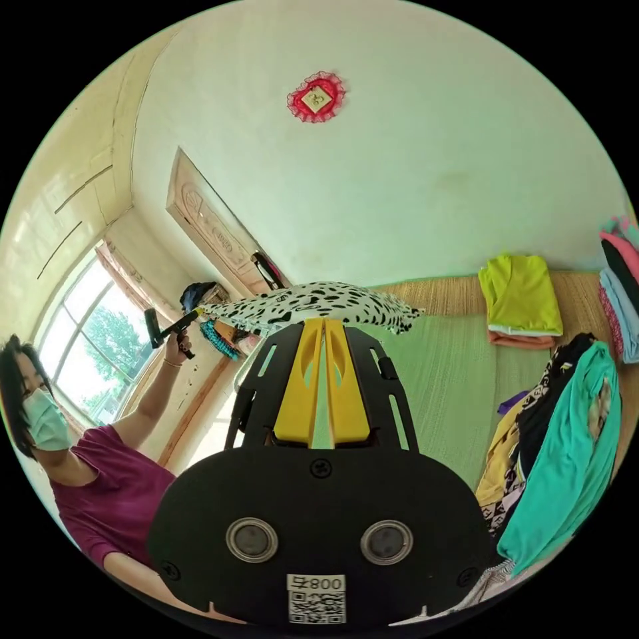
How far does point (x=178, y=293) lie from the point of view of this shot in centimeters? Leave out the unit. 242.9
How far back from the lens is point (x=371, y=190) in centimeters? Leave out the unit. 66.8
Is point (x=467, y=322) more distant from the camera than 140 cm? Return a boolean. False
Which is closer to where the photo was taken from, point (x=222, y=289) or point (x=351, y=176)? point (x=351, y=176)
